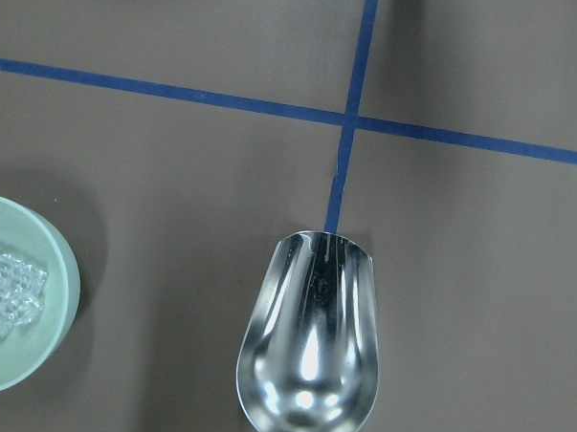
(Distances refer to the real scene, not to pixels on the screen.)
### Measure how far point (397,36) and point (517,245) are from each other. Round it.
7 in

### what is distance of point (397,36) to the camera
Round it.
14 in

### Distance of point (433,294) relative to point (163,60)? Round it.
11 in

### From where this photo was taken, how far away is point (517,245)? Round it.
13 in

### How far back from the lens is point (407,417)? Round it.
13 in

### What distance separates point (10,51) from the camera? Round it.
14 in

